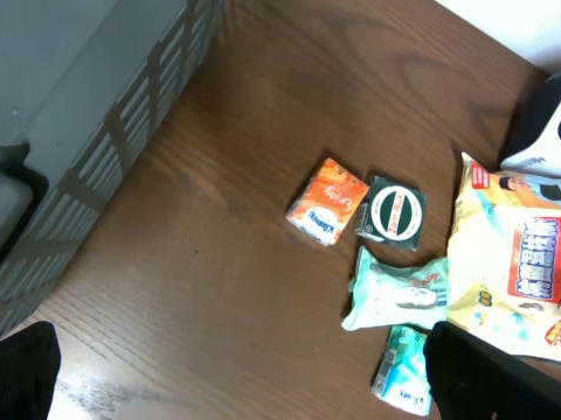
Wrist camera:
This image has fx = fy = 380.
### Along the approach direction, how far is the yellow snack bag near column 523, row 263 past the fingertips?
244 mm

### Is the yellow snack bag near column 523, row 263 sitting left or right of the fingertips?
Right

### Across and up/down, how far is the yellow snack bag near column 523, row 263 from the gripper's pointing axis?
284 mm right / 140 mm down

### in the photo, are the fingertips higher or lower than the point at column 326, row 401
Higher

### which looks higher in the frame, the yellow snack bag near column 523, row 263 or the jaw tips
The yellow snack bag near column 523, row 263

